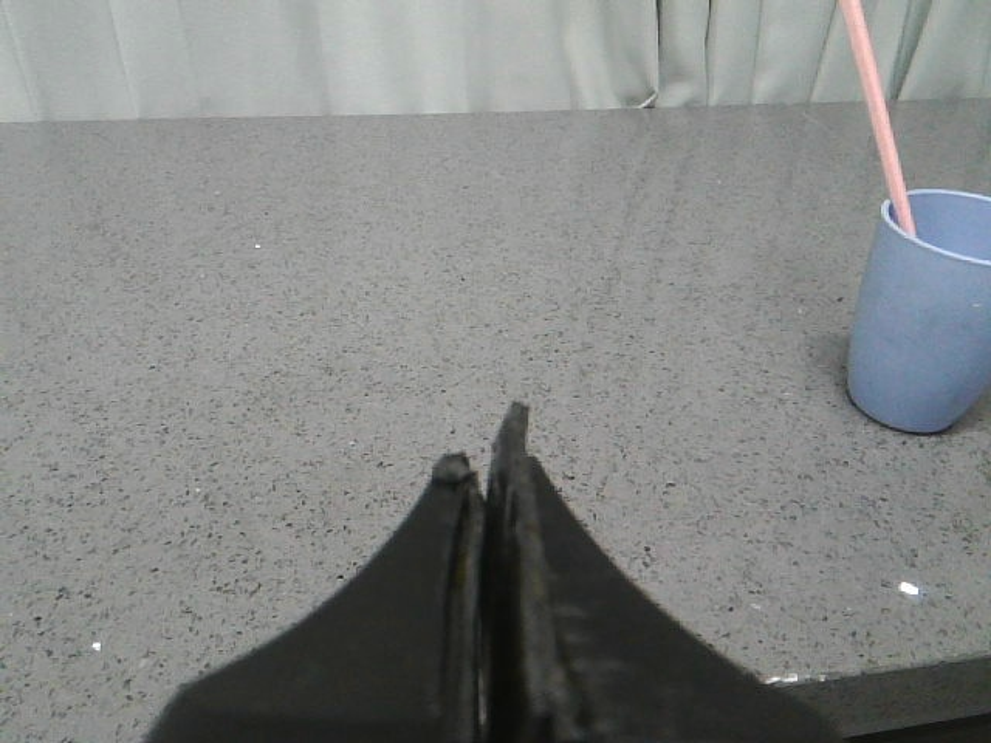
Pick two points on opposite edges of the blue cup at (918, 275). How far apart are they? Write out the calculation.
True size ≈ 12.0 cm
Endpoints: (918, 189), (918, 432)
Size in pixels = 432 - 189 = 243 px
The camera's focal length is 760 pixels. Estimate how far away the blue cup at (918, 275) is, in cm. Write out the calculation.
Depth = focal length × true size / size in pixels = 760 × 12.0 / 243 = 37.5 cm
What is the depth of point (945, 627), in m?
0.296
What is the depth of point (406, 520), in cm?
9.8
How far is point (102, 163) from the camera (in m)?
0.659
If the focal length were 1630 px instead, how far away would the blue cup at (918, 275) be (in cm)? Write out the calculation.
Depth = focal length × true size / size in pixels = 1630 × 12.0 / 243 = 80.5 cm
